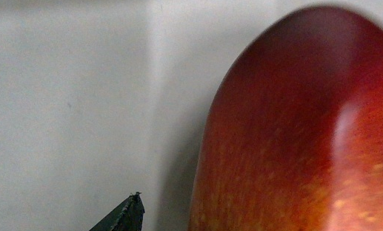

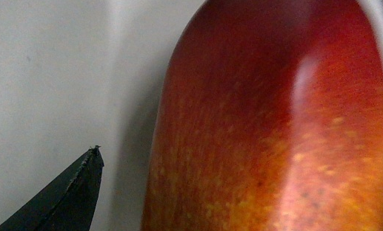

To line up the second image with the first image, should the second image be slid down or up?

down

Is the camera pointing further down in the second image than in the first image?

yes

